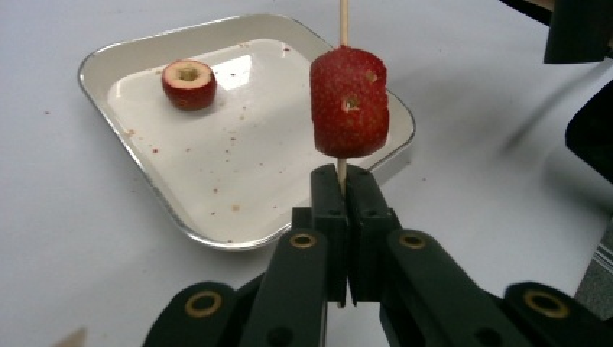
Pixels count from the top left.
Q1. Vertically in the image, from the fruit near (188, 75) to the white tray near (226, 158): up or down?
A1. down

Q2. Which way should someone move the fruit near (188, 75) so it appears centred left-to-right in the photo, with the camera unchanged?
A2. right

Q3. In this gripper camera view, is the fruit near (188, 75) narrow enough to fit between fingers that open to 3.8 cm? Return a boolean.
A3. True

